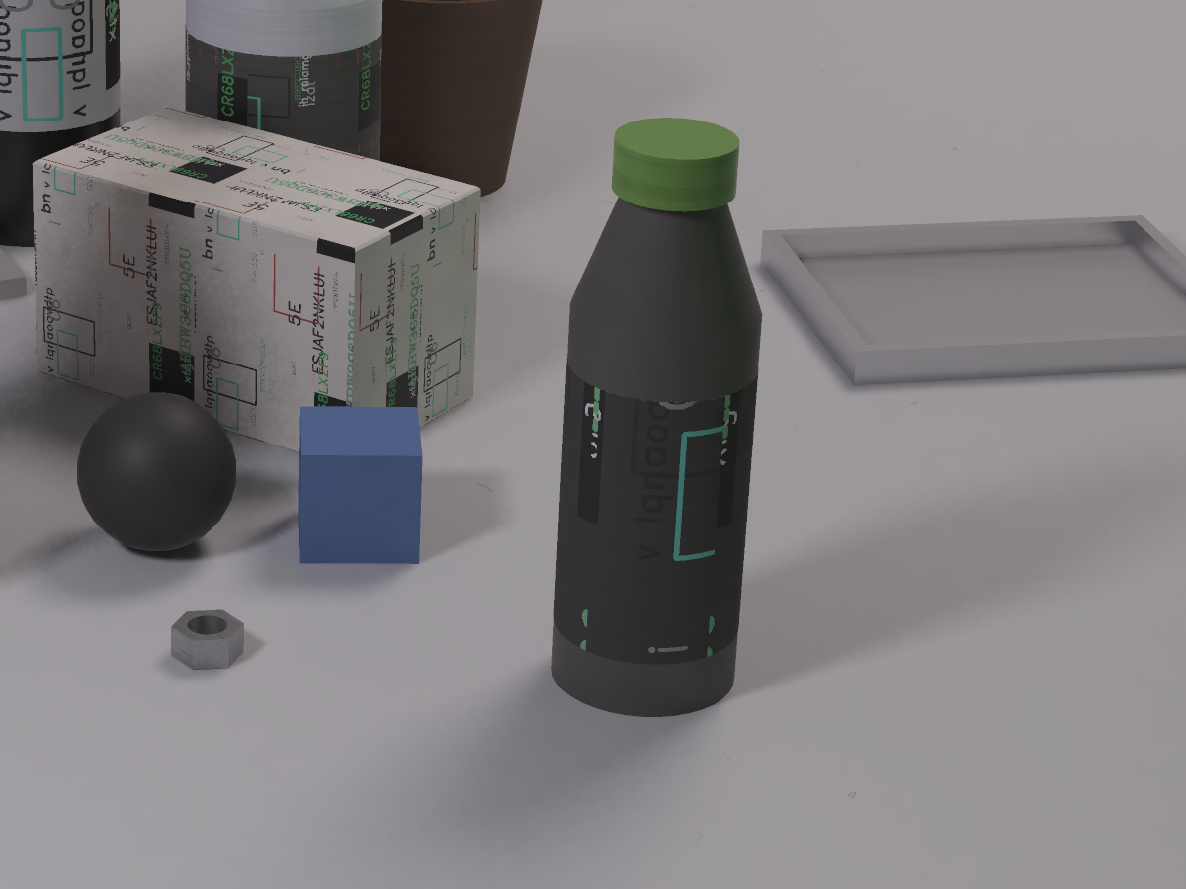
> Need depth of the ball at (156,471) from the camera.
88.0 cm.
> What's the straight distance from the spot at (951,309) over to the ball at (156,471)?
31.4 cm.
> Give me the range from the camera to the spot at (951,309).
108.6 cm.
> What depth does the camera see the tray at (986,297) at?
109.7 cm.
